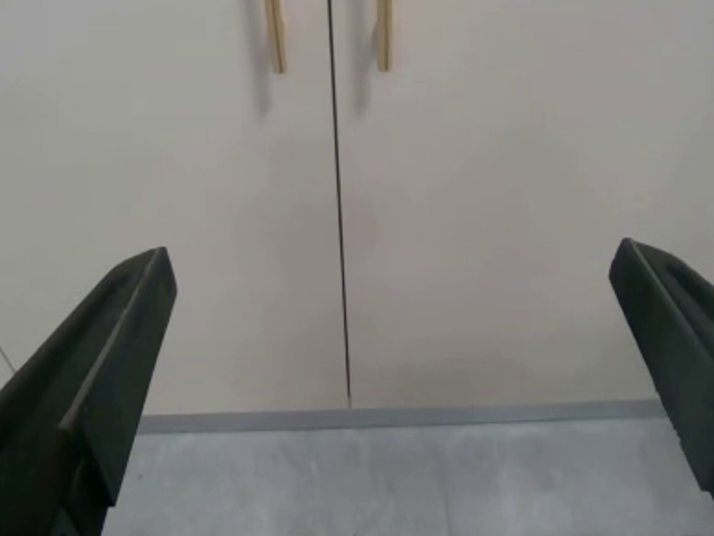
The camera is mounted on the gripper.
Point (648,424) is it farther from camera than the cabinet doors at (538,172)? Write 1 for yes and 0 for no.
1
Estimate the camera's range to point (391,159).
about 53.7 centimeters
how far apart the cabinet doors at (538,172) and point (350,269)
about 20.5 centimeters
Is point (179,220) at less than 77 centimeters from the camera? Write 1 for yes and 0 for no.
1
